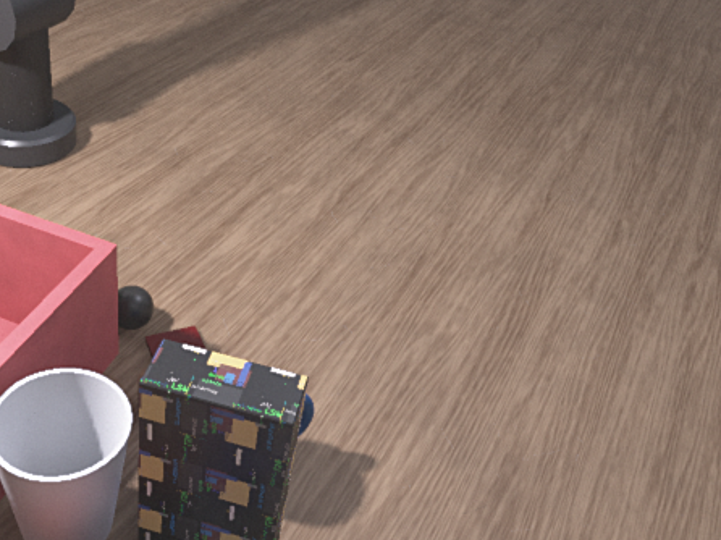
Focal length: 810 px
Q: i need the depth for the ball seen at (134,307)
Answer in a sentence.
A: Judging by eye, the ball seen at (134,307) is 69.3 centimetres from the camera.
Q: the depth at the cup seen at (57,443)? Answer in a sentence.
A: The distance between the lens and the cup seen at (57,443) is 56.1 centimetres.
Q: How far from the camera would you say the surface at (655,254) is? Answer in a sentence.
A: From the viewpoint of this photo, the surface at (655,254) is 95.0 centimetres away.
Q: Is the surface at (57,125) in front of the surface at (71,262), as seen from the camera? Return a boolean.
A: false
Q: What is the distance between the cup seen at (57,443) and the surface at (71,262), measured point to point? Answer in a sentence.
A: As the crow flies, the cup seen at (57,443) to the surface at (71,262) is 14.5 centimetres.
